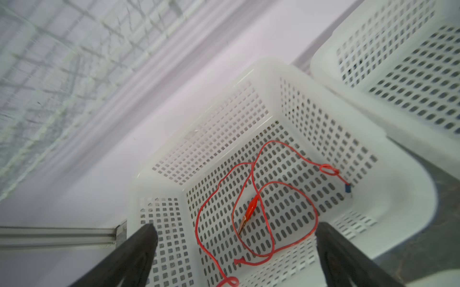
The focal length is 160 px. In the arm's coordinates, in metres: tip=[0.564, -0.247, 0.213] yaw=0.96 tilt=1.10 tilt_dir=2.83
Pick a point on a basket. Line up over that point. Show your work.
Basket: at (275, 105)
Where the gripper would land: (293, 241)
Gap right in the image: about 0.014 m, after correcting for the viewing angle (in raw pixels, the point is left of the landing spot)
Gap up in the image: about 0.207 m
Image right, in the arm's axes = (cos(yaw), sin(yaw)) = (cos(0.96), sin(0.96)) = (0.574, 0.819)
Image up, in the arm's axes = (-sin(yaw), cos(yaw)) = (-0.819, 0.574)
Move = gap right * image right + gap up * image up = 0.014 * (0.574, 0.819) + 0.207 * (-0.819, 0.574) = (-0.161, 0.130) m
Goal = tip + move = (0.564, -0.247) + (-0.161, 0.130) = (0.403, -0.117) m
Distance to move = sqrt((-0.161)^2 + 0.130^2) = 0.207 m
Lined up to begin with (within 0.02 m)? 0.207 >= 0.02, so no
